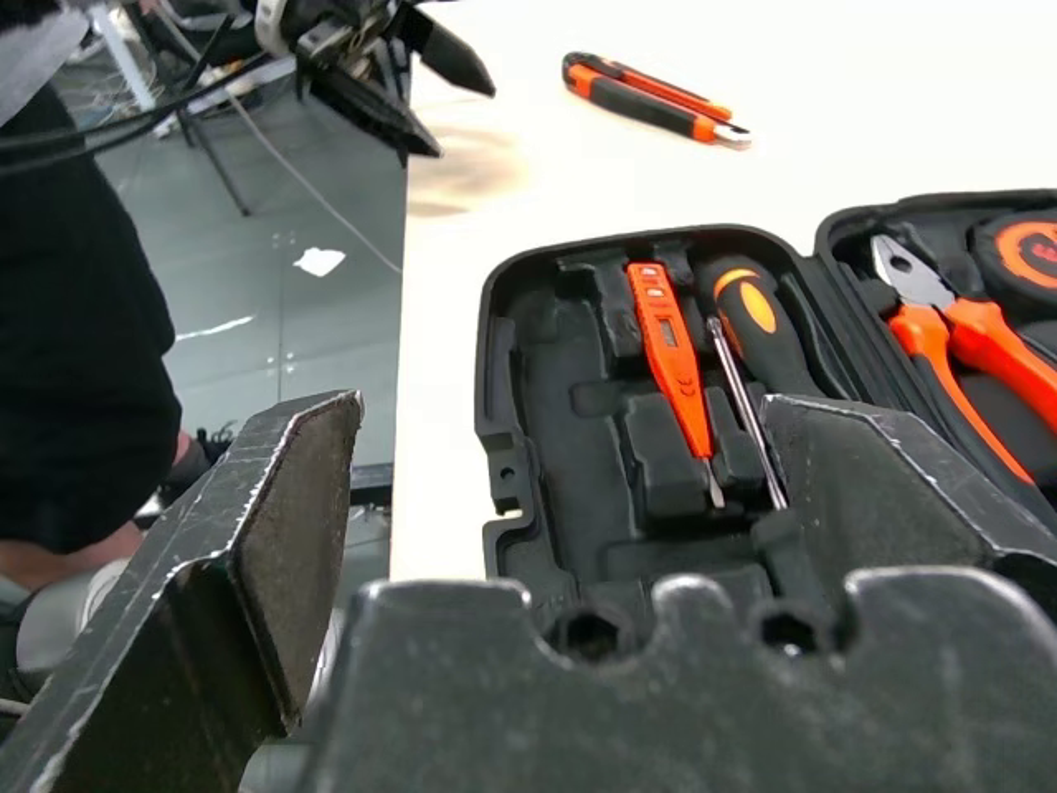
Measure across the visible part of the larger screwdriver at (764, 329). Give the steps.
Physical span ≈ 2.4 cm
Edges: (732, 343), (790, 319)
Span in pixels = √((790 - 732)² + (343 - 319)²) = 63 px
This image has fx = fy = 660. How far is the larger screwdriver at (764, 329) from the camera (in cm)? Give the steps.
Depth = focal length · physical span / span in pixels = 660 · 2.4 / 63 = 25.1 cm
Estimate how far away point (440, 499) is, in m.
0.252
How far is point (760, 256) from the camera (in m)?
0.296
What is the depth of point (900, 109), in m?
0.404
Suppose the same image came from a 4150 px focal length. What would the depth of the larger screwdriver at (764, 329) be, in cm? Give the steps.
Depth = focal length · physical span / span in pixels = 4150 · 2.4 / 63 = 158.1 cm
